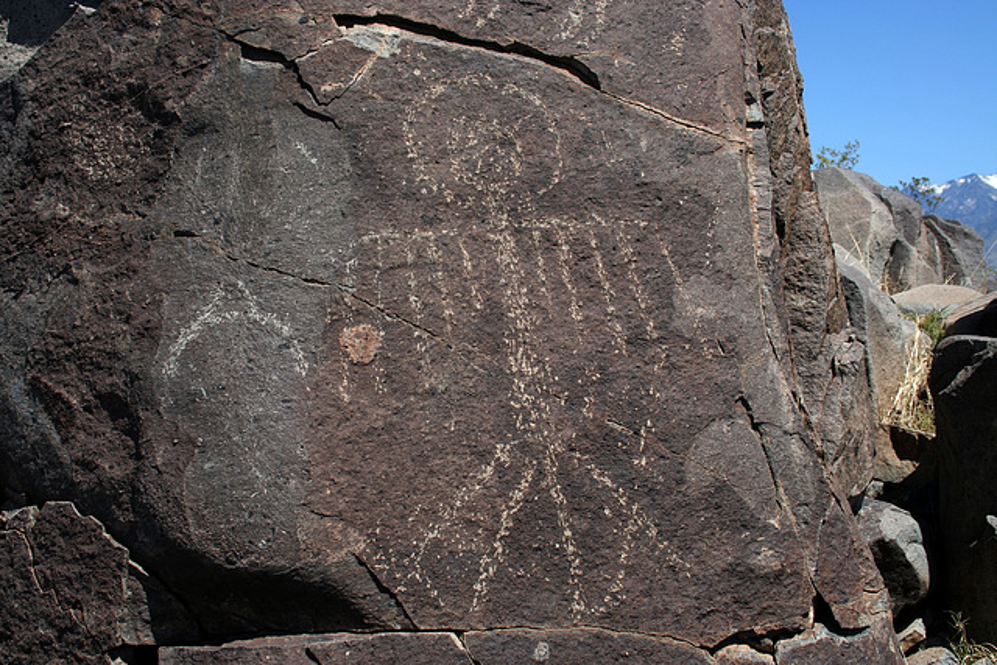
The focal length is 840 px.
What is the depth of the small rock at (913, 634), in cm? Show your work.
Endpoints: (899, 644), (925, 625)
Actual span ≈ 9.8 cm
Span in the image = √((925 − 899)² + (644 − 625)²) = 32 px
Depth = focal length × actual span ÷ span in the image = 840 × 9.8 ÷ 32 = 257.2 cm
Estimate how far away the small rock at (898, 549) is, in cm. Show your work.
Endpoints: (870, 498), (914, 606)
Actual span ≈ 35.1 cm
Span in the image = √((914 − 870)² + (606 − 498)²) = 117 px
Depth = focal length × actual span ÷ span in the image = 840 × 35.1 ÷ 117 = 252.0 cm
